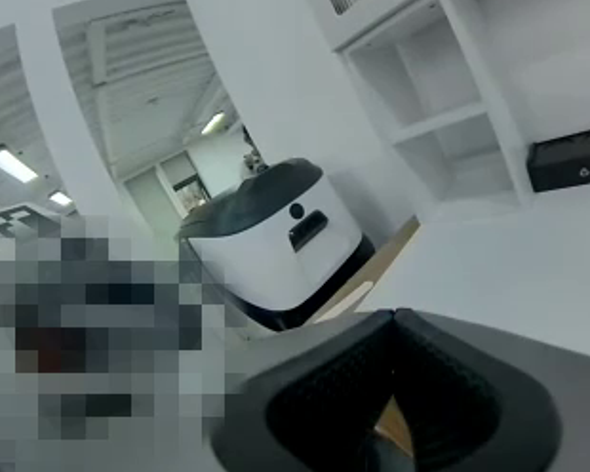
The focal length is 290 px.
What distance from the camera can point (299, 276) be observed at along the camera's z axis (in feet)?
2.998

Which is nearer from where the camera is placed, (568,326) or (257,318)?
(568,326)

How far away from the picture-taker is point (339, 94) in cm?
94.3

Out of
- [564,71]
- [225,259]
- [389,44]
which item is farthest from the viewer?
[225,259]

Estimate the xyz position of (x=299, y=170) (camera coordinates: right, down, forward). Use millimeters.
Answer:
(10, -214, 949)

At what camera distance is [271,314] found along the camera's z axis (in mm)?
938

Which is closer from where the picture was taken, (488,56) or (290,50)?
(488,56)

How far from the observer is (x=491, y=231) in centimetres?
50.1

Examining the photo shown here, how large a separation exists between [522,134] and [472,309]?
0.447 m

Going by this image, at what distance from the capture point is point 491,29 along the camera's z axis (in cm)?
44.6

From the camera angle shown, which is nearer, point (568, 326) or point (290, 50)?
point (568, 326)

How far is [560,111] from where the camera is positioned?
432mm

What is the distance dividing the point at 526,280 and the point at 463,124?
513mm

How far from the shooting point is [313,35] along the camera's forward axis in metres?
0.870

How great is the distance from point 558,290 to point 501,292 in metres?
0.091

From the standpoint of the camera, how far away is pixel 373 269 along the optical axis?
32.17 inches

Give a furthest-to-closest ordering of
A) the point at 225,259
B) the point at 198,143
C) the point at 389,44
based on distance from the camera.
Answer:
the point at 198,143, the point at 225,259, the point at 389,44

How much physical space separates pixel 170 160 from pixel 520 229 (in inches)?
214.76

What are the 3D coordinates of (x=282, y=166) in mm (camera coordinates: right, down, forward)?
(-46, -224, 948)

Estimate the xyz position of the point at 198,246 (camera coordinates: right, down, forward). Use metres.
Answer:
(-0.293, 0.035, 0.926)

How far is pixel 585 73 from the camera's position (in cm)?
34.1

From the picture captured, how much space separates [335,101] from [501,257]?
80.3cm

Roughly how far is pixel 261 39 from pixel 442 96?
2.728ft
